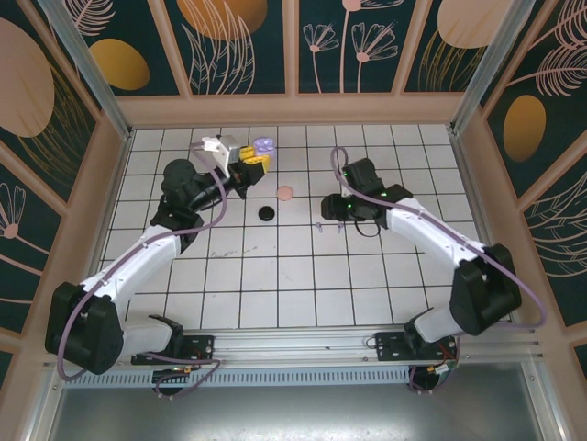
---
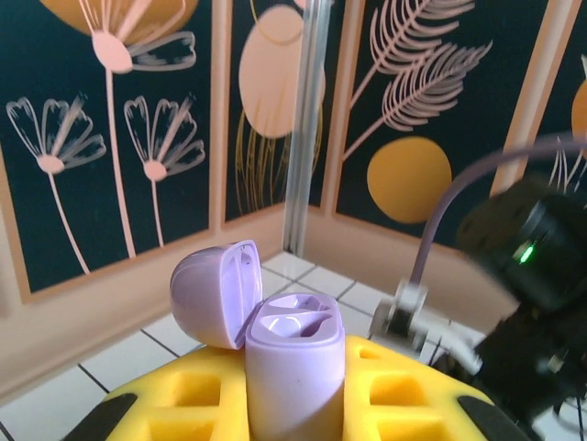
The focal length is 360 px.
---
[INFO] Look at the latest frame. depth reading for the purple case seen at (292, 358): 6.8cm.
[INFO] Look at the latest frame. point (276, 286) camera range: 74.5cm.
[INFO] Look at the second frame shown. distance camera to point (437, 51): 65.8cm.
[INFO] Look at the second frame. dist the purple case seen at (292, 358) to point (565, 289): 21.7cm.
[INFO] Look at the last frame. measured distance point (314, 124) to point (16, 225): 60.0cm.
